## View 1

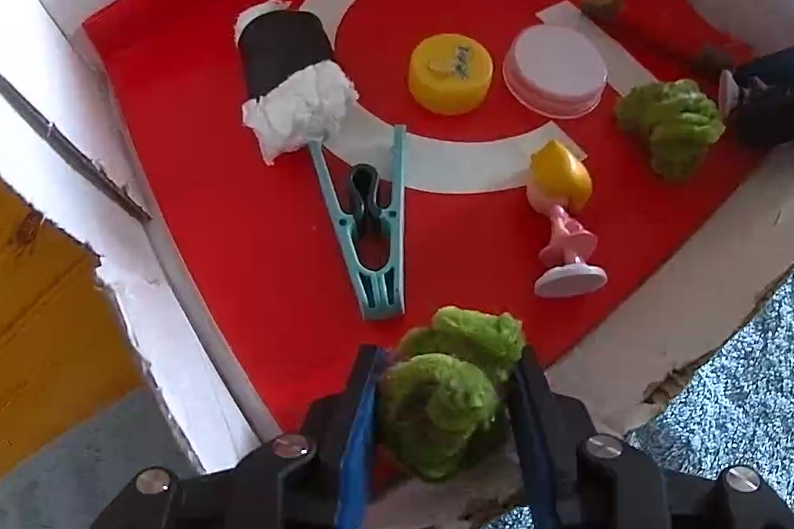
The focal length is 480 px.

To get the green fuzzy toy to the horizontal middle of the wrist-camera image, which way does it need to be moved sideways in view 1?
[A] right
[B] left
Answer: B
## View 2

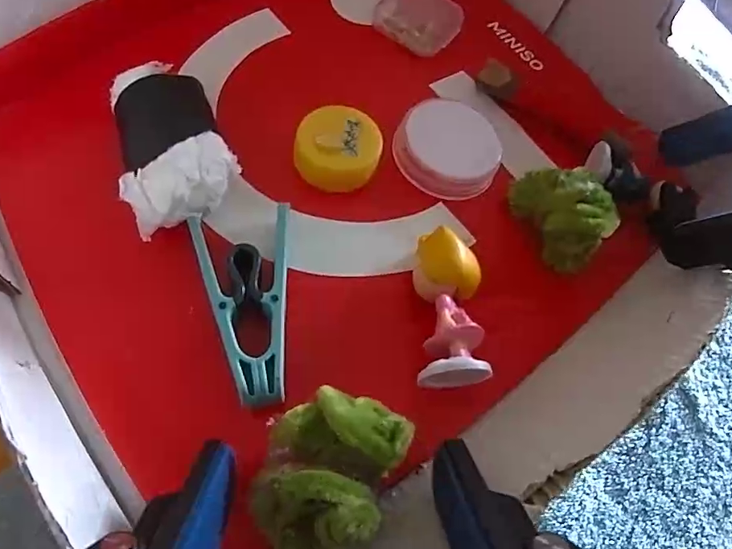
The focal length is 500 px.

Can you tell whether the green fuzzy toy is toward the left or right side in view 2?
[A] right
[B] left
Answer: A
